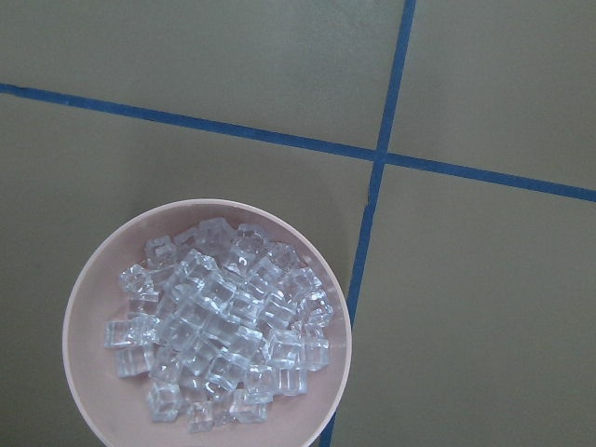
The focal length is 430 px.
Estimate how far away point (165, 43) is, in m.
0.39
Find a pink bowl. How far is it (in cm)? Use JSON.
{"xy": [110, 402], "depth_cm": 32.6}
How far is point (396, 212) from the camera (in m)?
0.39
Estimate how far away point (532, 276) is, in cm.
39.0
